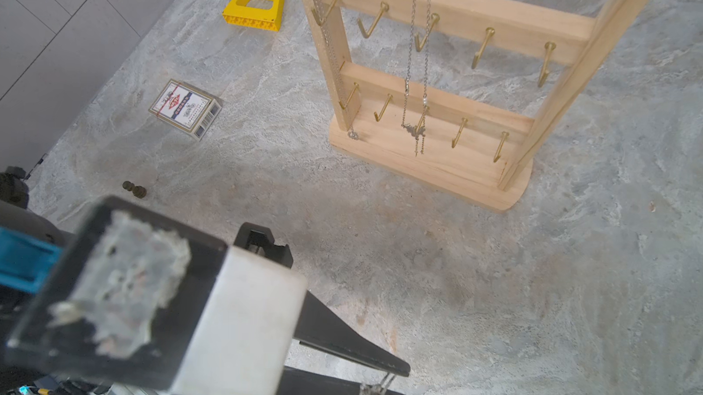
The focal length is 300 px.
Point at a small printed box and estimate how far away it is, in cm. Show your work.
Location: (181, 107)
Edges: (160, 93), (212, 122)
Size in pixels = √((212 - 160)² + (122 - 93)²) = 60 px
Physical size ≈ 9.4 cm
Distance = focal length · physical size / size in pixels = 300 · 9.4 / 60 = 47.0 cm
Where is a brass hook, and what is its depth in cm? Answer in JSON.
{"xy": [383, 6], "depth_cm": 22.2}
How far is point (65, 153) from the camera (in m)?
0.47
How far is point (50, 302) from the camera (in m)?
0.06
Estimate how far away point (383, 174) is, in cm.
38.7
